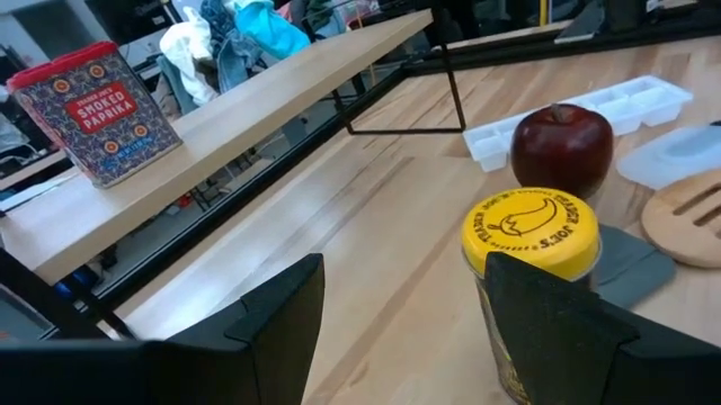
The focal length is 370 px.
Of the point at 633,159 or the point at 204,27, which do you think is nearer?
the point at 633,159

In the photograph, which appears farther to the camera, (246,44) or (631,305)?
(246,44)

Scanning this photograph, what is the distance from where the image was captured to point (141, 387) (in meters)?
0.04

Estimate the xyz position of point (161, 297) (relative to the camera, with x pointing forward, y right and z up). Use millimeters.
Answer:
(418, -233, -105)

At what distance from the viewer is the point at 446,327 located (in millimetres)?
248

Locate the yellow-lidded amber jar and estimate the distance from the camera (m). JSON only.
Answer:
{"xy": [530, 230], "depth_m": 0.137}

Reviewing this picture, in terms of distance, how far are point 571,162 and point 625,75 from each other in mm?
270

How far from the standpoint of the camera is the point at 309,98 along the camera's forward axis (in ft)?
0.98

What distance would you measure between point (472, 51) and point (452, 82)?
0.30 metres

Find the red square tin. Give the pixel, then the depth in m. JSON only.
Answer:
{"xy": [97, 113], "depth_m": 0.256}

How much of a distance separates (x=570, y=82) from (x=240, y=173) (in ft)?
8.76

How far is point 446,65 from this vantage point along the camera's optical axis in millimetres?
437

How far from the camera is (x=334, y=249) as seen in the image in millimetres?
368

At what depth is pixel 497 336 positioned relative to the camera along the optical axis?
167mm

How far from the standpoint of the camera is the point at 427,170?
0.42m

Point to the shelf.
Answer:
(259, 101)

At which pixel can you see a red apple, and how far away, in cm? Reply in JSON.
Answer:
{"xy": [562, 146], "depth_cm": 25.7}

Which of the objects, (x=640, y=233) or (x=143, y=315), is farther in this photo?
(x=143, y=315)

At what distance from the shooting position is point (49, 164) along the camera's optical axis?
2.46 meters

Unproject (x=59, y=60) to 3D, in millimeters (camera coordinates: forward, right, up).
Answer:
(239, -202, 97)

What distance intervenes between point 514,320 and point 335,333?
0.21 meters
